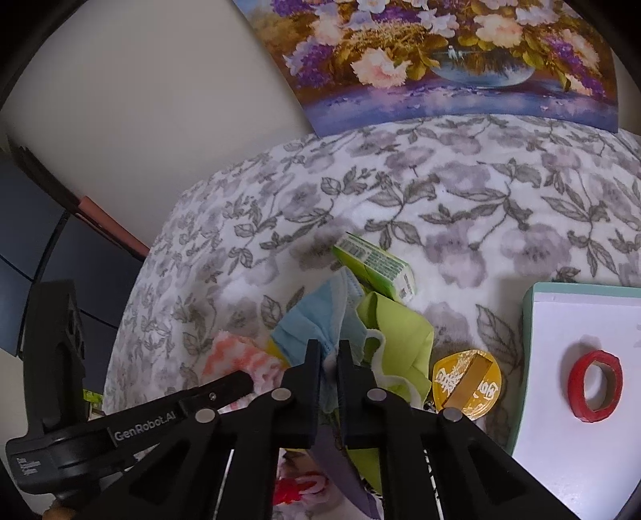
### With the gripper at the image centre, which of its sides is less likely to bump the gold packet near (466, 378), right or left?
[A] left
[B] right
A

### Does dragging the gold packet near (466, 378) leftward take it away from the middle of the image?
[A] no
[B] yes
A

